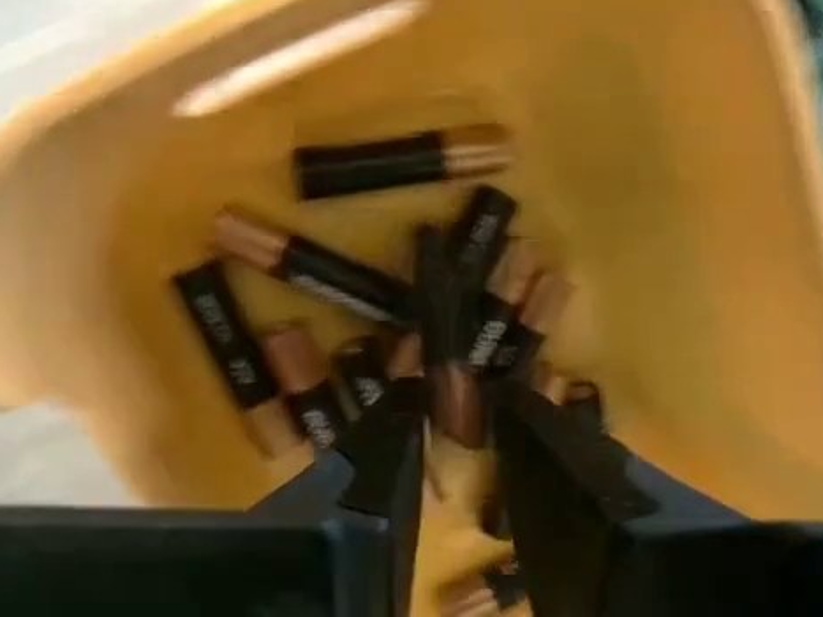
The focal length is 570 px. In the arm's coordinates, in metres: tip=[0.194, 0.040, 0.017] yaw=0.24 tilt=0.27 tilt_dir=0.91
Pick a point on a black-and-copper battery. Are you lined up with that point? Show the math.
Black-and-copper battery: at (296, 358)
Spot straight below the gripper: (419, 379)
Gap right in the picture ≈ -0.026 m
Gap up in the picture ≈ 0.008 m
Picture right, in the arm's axes = (cos(yaw), sin(yaw)) = (cos(0.24), sin(0.24)) = (0.971, 0.238)
Picture up, in the arm's axes = (-sin(yaw), cos(yaw)) = (-0.238, 0.971)
Move = gap right × picture right + gap up × picture up = -0.026 × (0.971, 0.238) + 0.008 × (-0.238, 0.971) = (-0.027, 0.002) m
Target = tip + move = (0.194, 0.040) + (-0.027, 0.002) = (0.167, 0.042) m
Distance to move = √((-0.027)² + 0.002²) = 0.027 m
Lined up (within 0.02 m)? 0.027 ≥ 0.02, so no
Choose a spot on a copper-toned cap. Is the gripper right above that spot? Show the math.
Copper-toned cap: at (252, 240)
Spot straight below the gripper: (419, 379)
Gap right in the picture ≈ -0.033 m
Gap up in the picture ≈ 0.032 m
Picture right, in the arm's axes = (cos(yaw), sin(yaw)) = (cos(0.24), sin(0.24)) = (0.971, 0.238)
Picture up, in the arm's axes = (-sin(yaw), cos(yaw)) = (-0.238, 0.971)
Move = gap right × picture right + gap up × picture up = -0.033 × (0.971, 0.238) + 0.032 × (-0.238, 0.971) = (-0.040, 0.023) m
Target = tip + move = (0.194, 0.040) + (-0.040, 0.023) = (0.154, 0.063) m
Distance to move = √((-0.040)² + 0.023²) = 0.046 m
Lined up (within 0.02 m)? 0.046 ≥ 0.02, so no
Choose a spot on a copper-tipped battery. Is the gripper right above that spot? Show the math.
Copper-tipped battery: at (457, 152)
Spot straight below the gripper: (419, 379)
Gap right in the picture ≈ 0.006 m
Gap up in the picture ≈ 0.048 m
Picture right, in the arm's axes = (cos(yaw), sin(yaw)) = (cos(0.24), sin(0.24)) = (0.971, 0.238)
Picture up, in the arm's axes = (-sin(yaw), cos(yaw)) = (-0.238, 0.971)
Move = gap right × picture right + gap up × picture up = 0.006 × (0.971, 0.238) + 0.048 × (-0.238, 0.971) = (-0.006, 0.048) m
Target = tip + move = (0.194, 0.040) + (-0.006, 0.048) = (0.188, 0.088) m
Distance to move = √((-0.006)² + 0.048²) = 0.048 m
Lined up (within 0.02 m)? 0.048 ≥ 0.02, so no
